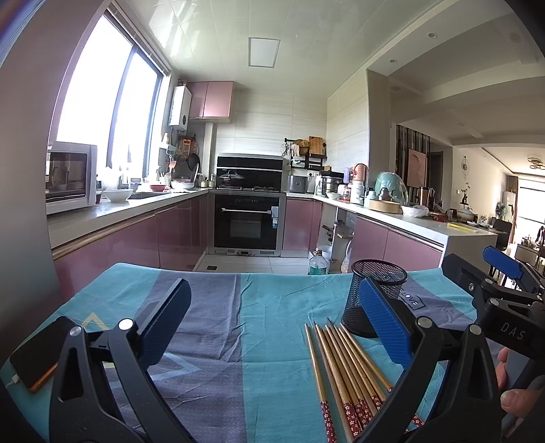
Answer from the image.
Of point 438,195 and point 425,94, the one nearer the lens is point 425,94.
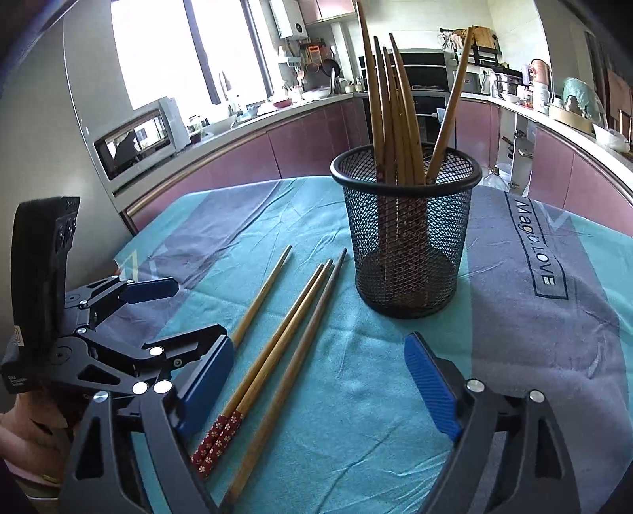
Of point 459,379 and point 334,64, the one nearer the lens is point 459,379.
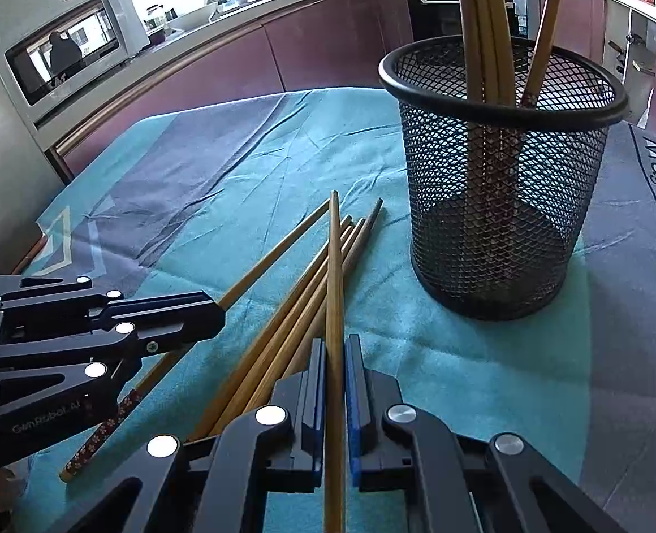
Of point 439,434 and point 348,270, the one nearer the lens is point 439,434.
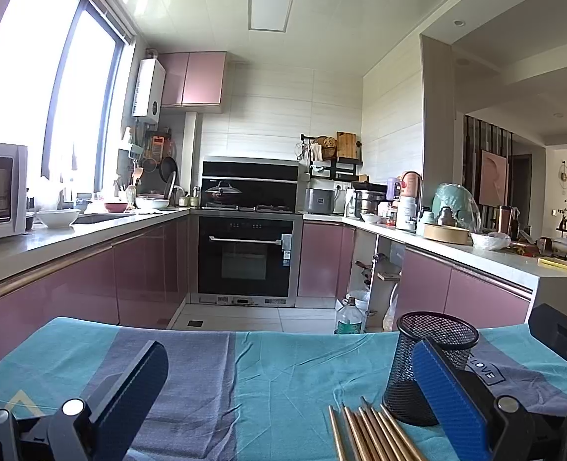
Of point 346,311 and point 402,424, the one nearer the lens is point 402,424.
